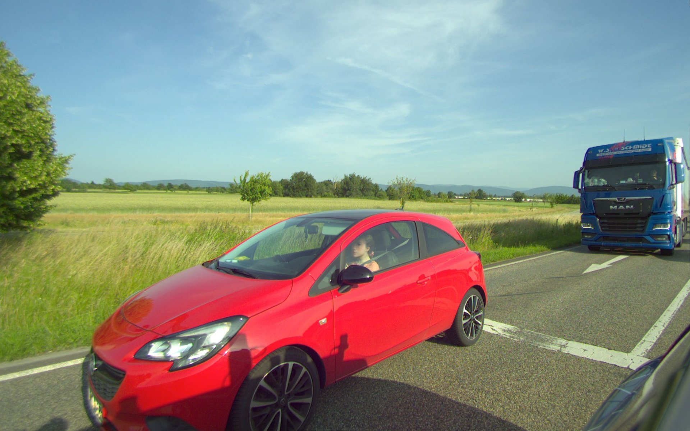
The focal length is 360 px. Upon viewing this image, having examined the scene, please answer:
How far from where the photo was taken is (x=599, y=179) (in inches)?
514

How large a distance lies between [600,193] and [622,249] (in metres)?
2.30

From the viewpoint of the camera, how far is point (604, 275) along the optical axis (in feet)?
26.1

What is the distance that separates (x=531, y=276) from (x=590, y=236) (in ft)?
21.4

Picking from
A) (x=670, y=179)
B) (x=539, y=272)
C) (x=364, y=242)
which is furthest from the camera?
(x=670, y=179)

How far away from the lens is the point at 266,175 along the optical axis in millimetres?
30391

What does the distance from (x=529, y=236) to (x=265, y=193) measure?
803 inches

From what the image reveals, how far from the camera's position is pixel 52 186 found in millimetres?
11808

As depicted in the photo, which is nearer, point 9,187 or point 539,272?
point 539,272

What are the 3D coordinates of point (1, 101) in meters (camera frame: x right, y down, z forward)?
(-9.70, -3.04, 10.23)

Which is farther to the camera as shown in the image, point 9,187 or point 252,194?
point 252,194

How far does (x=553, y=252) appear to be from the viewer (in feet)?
39.6

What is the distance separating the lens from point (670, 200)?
10950 millimetres

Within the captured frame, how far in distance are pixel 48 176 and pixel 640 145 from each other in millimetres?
19580

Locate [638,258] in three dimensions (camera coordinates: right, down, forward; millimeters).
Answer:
(8748, 1333, 10465)

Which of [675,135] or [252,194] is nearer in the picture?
[675,135]

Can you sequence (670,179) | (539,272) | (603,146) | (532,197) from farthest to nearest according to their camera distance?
(532,197) > (603,146) > (670,179) > (539,272)

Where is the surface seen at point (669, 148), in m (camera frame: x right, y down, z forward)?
(10.28, -1.88, 11.15)

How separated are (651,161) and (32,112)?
808 inches

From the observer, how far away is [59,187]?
1198 centimetres

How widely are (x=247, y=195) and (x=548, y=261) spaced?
2362cm

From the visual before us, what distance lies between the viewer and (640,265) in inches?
368

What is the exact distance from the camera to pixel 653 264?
31.2ft
